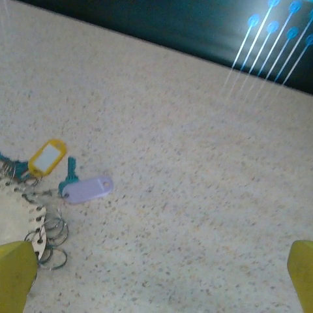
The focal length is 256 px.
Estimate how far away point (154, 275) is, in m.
0.207
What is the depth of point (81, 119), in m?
0.314
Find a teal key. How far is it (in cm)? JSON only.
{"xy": [69, 171], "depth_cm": 25.8}
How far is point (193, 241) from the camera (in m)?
0.235
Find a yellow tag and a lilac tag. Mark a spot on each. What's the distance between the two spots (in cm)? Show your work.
Yellow tag: pixel (47, 156), depth ≈ 25.8 cm
Lilac tag: pixel (88, 189), depth ≈ 24.6 cm
Gap across the image ≈ 5.5 cm
Depth gap = 25.8 - 24.6 = 1.2 cm
Total distance = √(gap across the image² + depth gap²) = √(5.5² + 1.2²) = 5.6 cm
